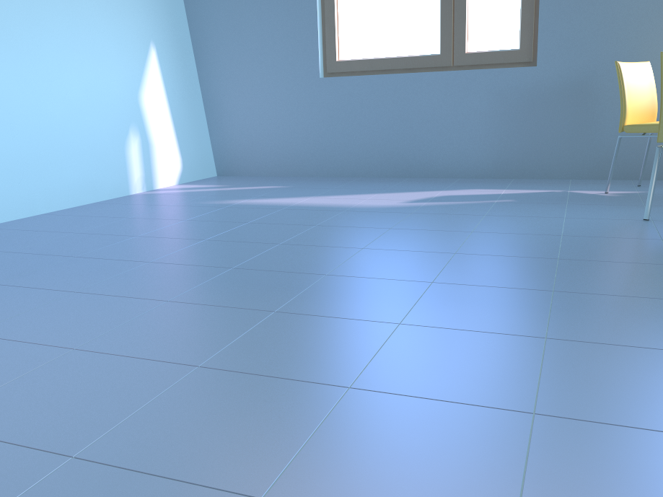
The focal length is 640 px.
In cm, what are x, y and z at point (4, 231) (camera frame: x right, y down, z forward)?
(-159, -8, 307)

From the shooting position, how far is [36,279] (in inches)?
85.7

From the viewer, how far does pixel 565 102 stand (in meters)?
4.06

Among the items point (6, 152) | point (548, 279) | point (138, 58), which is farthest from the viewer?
point (138, 58)

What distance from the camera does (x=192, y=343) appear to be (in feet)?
5.08

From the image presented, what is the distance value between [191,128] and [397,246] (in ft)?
9.21

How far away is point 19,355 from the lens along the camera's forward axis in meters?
1.51

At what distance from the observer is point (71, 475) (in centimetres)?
101

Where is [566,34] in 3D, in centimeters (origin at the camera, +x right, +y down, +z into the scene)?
(144, -131, 397)

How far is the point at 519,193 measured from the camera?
144 inches

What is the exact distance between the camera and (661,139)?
2.74 metres

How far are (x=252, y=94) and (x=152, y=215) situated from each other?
5.83ft

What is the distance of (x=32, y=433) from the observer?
114 cm

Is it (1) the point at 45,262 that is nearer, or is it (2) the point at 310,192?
(1) the point at 45,262

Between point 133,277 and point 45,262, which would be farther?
point 45,262

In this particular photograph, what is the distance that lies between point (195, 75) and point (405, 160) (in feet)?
5.80

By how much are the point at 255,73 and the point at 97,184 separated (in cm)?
152

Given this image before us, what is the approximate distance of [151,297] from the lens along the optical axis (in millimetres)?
1930

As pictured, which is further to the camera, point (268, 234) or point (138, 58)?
point (138, 58)

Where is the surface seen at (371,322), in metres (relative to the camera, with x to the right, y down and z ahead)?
(0.10, 0.19, 1.65)

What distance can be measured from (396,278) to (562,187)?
219 cm

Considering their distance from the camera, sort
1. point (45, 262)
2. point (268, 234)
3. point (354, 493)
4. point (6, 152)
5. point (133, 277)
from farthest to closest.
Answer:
point (6, 152) > point (268, 234) > point (45, 262) > point (133, 277) > point (354, 493)

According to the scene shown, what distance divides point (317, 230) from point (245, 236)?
1.05 feet
